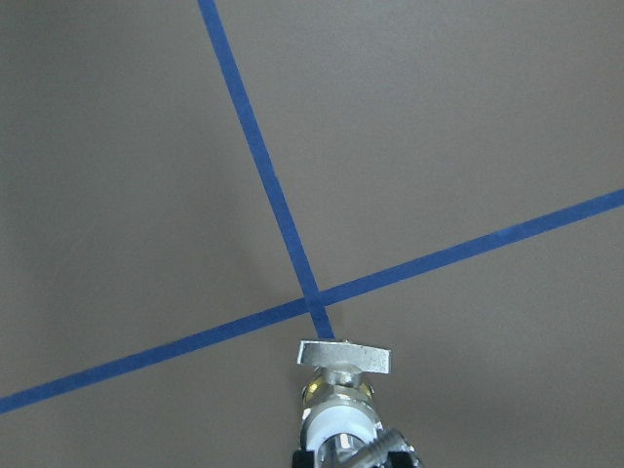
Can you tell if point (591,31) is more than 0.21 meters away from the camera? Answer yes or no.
Yes

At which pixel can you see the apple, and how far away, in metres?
Not in view

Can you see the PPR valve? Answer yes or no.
Yes

